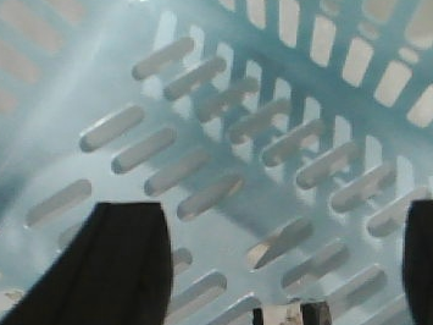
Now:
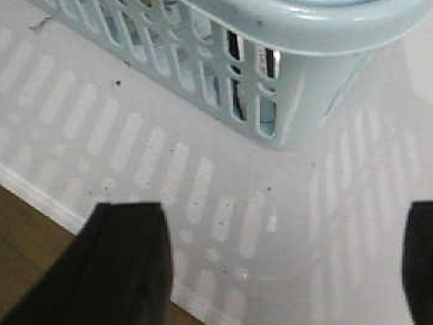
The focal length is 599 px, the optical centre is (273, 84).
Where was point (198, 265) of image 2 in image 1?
out of view
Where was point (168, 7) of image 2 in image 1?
out of view
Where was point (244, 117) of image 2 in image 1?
out of view
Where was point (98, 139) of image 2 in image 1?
out of view
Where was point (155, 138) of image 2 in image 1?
out of view
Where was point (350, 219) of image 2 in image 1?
out of view
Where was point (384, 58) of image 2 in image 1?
out of view
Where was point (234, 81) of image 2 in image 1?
out of view
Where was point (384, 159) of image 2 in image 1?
out of view
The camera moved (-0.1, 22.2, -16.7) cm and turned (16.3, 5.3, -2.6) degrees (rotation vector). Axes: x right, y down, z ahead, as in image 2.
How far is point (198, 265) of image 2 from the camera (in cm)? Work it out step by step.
Same point in image 1: out of view, so can't triangulate
Depth ≈ 35.3 cm
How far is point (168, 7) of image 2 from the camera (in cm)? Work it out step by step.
Same point in image 1: out of view, so can't triangulate
Depth ≈ 31.4 cm
